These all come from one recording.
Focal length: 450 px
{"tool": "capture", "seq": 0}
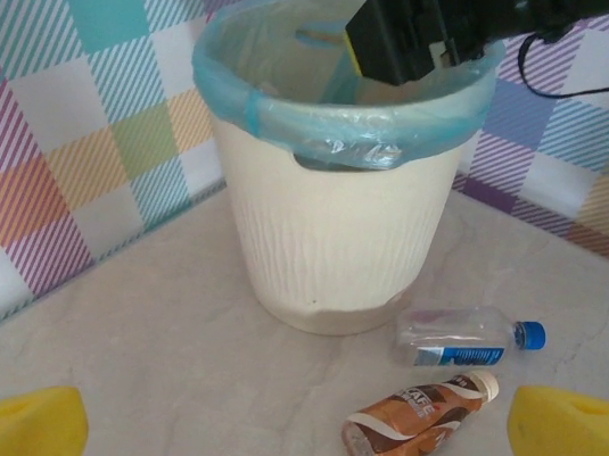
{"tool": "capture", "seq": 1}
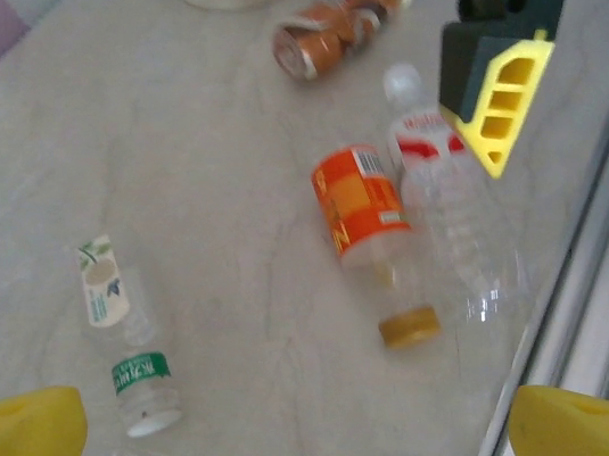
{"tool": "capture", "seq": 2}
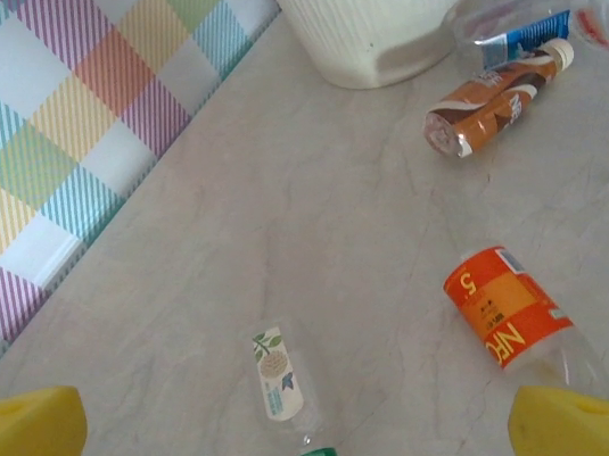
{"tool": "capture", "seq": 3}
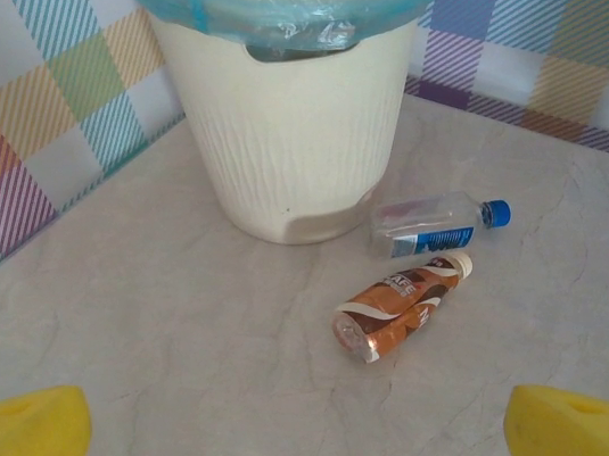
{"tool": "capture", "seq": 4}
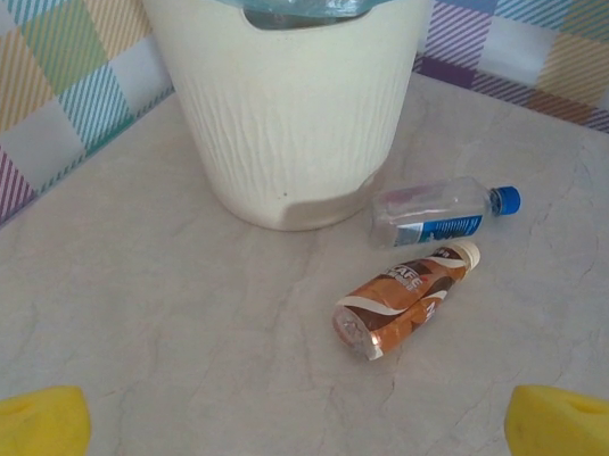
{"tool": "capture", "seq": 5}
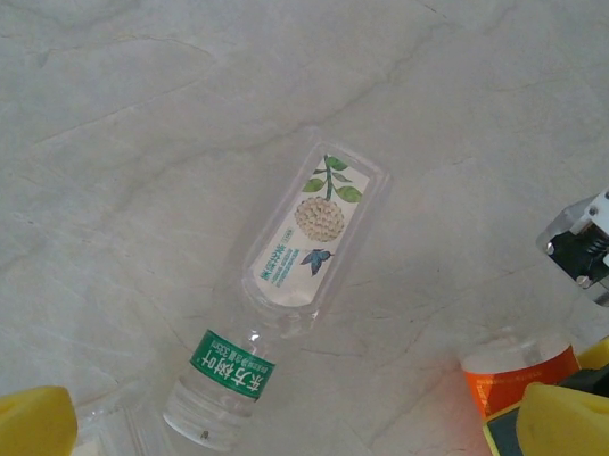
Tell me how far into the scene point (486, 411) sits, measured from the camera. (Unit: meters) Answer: 0.224 metres
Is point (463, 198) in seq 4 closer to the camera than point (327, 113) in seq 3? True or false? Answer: false
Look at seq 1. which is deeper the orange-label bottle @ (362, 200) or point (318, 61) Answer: point (318, 61)
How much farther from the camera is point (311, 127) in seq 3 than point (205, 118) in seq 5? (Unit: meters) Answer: 0.118 metres
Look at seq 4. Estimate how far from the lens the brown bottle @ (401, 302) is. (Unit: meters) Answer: 0.380 metres
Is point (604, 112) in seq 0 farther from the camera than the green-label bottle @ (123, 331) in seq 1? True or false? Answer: true
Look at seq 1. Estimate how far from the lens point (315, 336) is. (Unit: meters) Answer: 0.343 metres
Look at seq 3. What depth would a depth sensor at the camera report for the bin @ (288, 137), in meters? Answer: 0.399 metres
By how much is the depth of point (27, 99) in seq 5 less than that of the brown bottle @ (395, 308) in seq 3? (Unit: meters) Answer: 0.149 metres
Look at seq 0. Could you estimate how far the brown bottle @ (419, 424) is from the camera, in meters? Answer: 0.386 metres
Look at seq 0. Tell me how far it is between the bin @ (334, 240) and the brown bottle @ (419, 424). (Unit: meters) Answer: 0.178 metres
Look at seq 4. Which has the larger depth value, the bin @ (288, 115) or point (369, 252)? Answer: point (369, 252)
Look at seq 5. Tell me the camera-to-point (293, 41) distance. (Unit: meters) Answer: 0.298 metres
